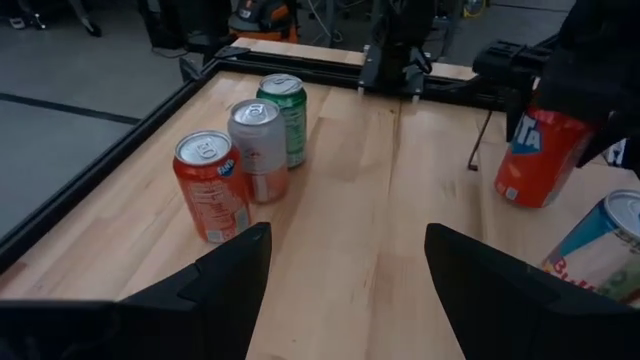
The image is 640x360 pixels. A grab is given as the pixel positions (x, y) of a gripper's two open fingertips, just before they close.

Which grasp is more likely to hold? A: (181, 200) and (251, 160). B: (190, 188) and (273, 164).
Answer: A

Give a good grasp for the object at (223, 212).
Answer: [[166, 183], [251, 162]]

